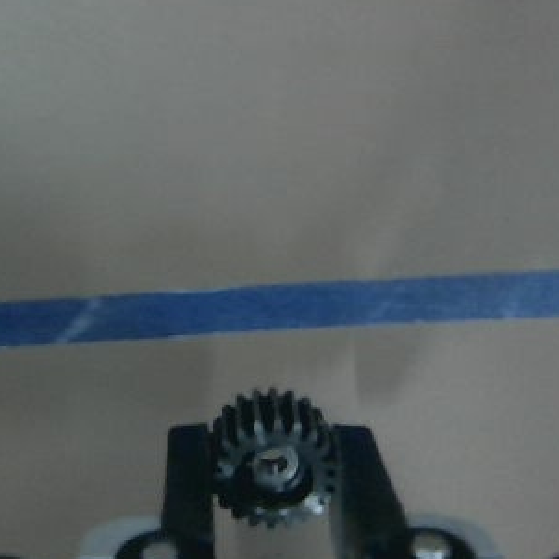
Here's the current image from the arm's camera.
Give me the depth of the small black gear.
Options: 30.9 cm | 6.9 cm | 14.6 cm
14.6 cm
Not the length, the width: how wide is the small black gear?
2.0 cm
